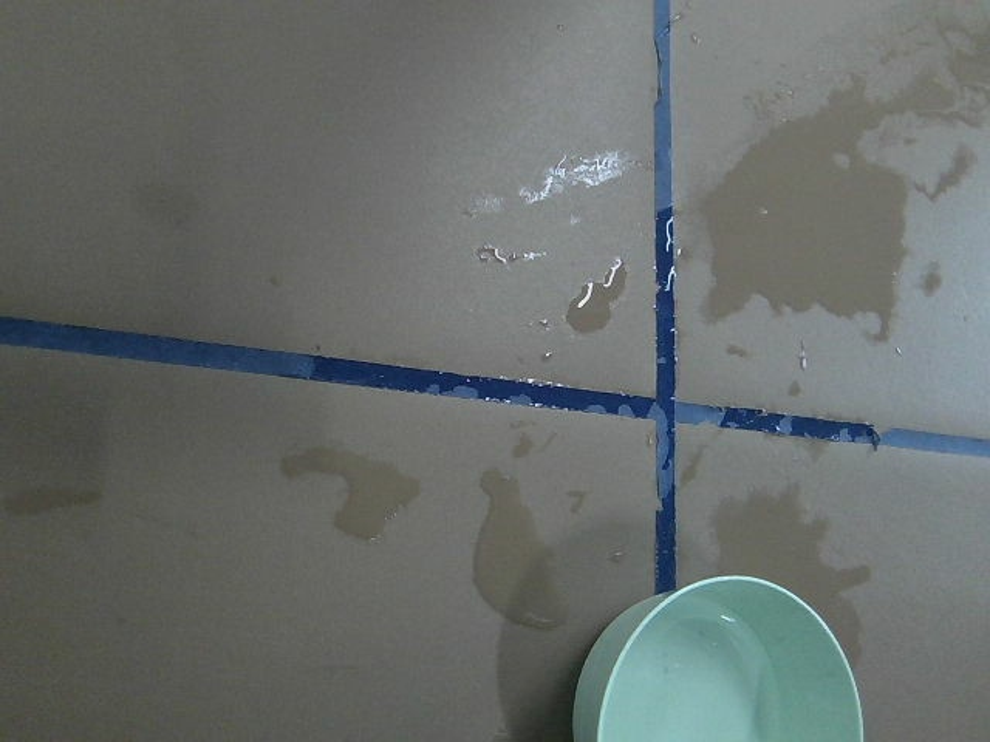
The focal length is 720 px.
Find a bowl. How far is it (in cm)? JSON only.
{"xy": [723, 657], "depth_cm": 31.4}
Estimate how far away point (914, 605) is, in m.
0.36
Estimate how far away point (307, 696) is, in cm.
26.2
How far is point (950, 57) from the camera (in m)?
0.45
